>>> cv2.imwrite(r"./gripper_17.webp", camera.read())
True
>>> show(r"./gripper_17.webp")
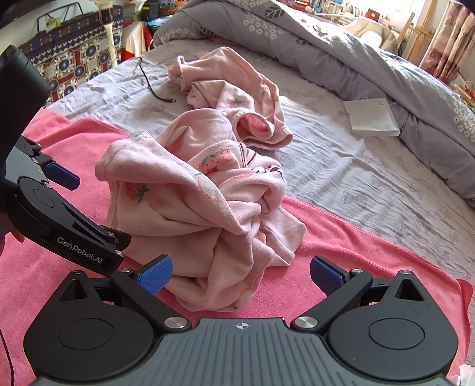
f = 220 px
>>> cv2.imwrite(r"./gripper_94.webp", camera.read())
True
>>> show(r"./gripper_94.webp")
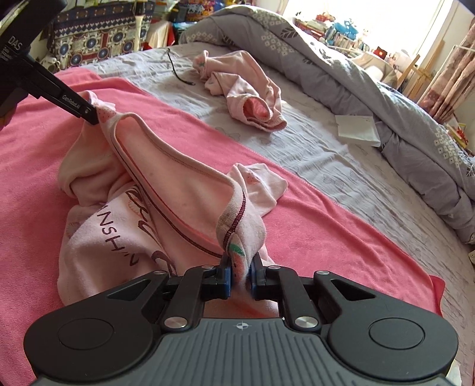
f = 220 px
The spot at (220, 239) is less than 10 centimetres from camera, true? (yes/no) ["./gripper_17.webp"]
No

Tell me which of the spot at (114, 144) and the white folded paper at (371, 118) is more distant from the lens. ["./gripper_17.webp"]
Farther: the white folded paper at (371, 118)

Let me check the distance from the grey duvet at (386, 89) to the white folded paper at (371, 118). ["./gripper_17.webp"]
roughly 13.6 centimetres

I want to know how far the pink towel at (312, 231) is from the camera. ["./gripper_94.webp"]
Roughly 34.4 centimetres from the viewpoint.

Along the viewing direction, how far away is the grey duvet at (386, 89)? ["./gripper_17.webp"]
It's roughly 48.9 centimetres from the lens.

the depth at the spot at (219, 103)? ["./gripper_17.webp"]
About 39.4 centimetres.

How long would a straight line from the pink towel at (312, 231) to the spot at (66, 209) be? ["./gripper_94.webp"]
Roughly 36.2 centimetres.

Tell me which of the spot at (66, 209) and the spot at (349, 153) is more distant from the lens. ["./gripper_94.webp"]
The spot at (349, 153) is the farther one.

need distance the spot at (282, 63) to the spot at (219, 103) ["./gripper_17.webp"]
Roughly 39.8 centimetres.

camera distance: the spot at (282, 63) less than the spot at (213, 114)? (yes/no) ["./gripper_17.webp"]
No

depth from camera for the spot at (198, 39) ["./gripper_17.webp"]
That's 67.9 centimetres.

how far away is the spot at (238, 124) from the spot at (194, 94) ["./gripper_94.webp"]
Somewhere around 14.4 centimetres.

